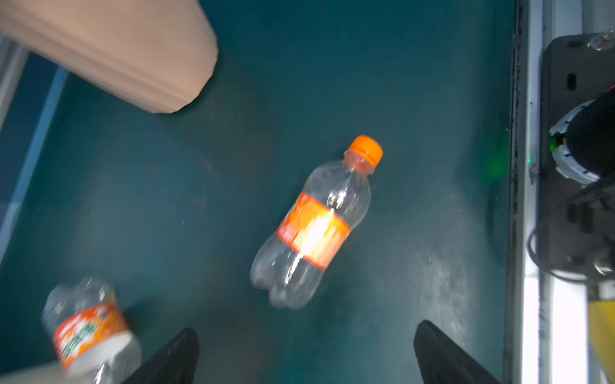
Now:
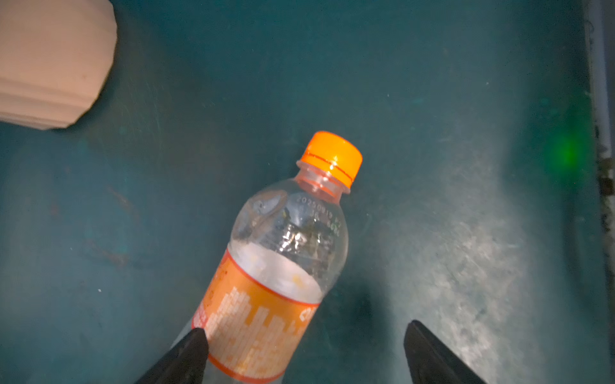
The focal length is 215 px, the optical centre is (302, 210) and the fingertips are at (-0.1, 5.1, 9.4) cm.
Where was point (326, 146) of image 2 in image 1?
[363, 143]
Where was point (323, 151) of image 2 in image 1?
[361, 146]
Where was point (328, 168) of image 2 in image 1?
[364, 155]
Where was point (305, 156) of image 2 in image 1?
[351, 148]
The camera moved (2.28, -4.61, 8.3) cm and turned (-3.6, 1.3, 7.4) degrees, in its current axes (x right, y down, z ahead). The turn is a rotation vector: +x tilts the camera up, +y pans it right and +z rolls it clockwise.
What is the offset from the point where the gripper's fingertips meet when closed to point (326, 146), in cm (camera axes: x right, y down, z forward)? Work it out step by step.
In image 1: (363, 143)
Lens distortion: small, but non-square pixels can throw off triangulation
Depth: about 11.1 cm
Right of the camera: about 1.2 cm
Down from the camera: about -3.1 cm
Offset = (right, down, depth) - fingertips = (1.2, -3.1, 11.1) - (-0.1, 5.1, 9.4) = (1.3, -8.2, 1.7) cm
Between the fingers? no
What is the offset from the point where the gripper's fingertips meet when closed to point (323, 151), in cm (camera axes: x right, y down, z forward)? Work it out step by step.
In image 1: (361, 146)
Lens distortion: small, but non-square pixels can throw off triangulation
Depth: about 11.1 cm
Right of the camera: about 1.1 cm
Down from the camera: about -2.8 cm
Offset = (right, down, depth) - fingertips = (1.1, -2.8, 11.1) - (-0.1, 5.1, 9.4) = (1.2, -7.9, 1.7) cm
Between the fingers? no
